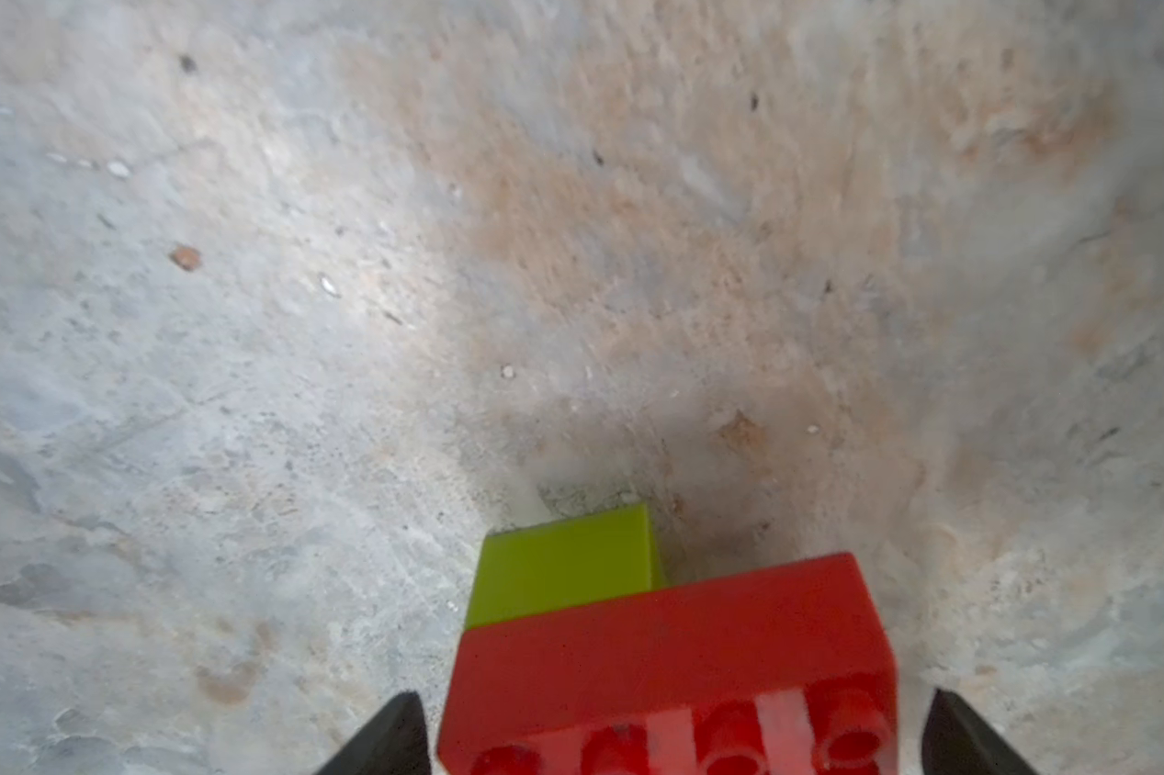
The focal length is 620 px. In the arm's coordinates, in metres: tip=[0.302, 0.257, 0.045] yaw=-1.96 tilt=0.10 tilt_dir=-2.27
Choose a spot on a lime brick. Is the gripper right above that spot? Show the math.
Lime brick: pixel (562, 563)
Going straight down, the gripper lands at: (670, 718)
Gap right in the image ≈ -0.017 m
Gap up in the image ≈ 0.012 m
Image right, in the arm's axes = (cos(yaw), sin(yaw)) = (cos(-1.96), sin(-1.96)) = (-0.379, -0.925)
Image up, in the arm's axes = (-sin(yaw), cos(yaw)) = (0.925, -0.379)
Move = gap right · image right + gap up · image up = -0.017 · (-0.379, -0.925) + 0.012 · (0.925, -0.379) = (0.018, 0.011) m
New position = tip + move = (0.302, 0.257) + (0.018, 0.011) = (0.320, 0.268) m
Distance to move = √(0.018² + 0.011²) = 0.021 m
Lined up (within 0.02 m)? 0.021 ≥ 0.02, so no
